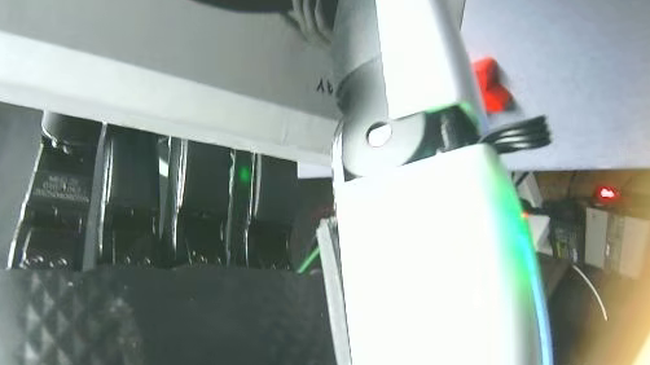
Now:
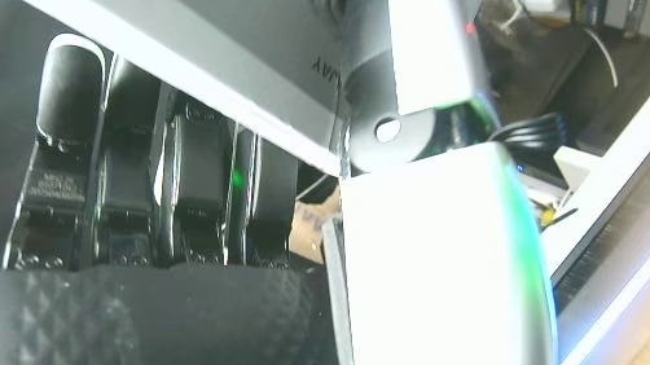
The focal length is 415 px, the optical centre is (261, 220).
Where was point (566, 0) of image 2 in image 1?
[548, 241]
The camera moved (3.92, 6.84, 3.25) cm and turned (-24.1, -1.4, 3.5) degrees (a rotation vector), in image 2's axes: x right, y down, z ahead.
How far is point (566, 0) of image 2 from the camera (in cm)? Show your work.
Same point in image 1: (548, 241)
Lens distortion: too large to triangulate
Depth by eye ≈ 67.4 cm
